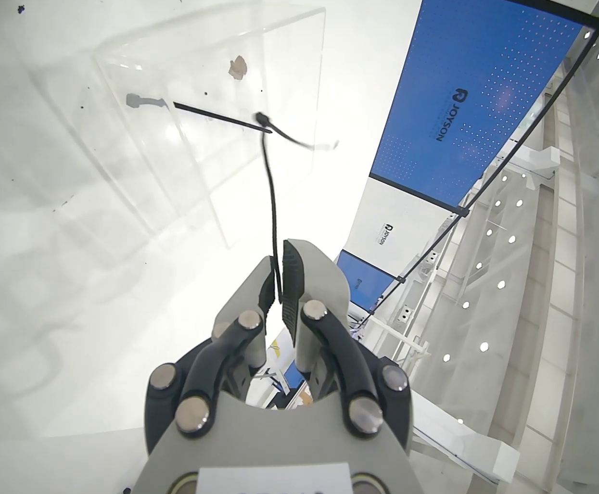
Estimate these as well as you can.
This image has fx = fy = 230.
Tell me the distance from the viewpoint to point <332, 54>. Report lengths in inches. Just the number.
8.2
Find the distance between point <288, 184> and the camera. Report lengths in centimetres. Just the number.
26.8
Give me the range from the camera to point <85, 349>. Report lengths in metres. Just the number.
0.146
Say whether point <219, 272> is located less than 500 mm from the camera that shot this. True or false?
True.
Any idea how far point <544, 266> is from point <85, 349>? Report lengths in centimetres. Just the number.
513.1
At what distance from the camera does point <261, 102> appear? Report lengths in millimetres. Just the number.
169
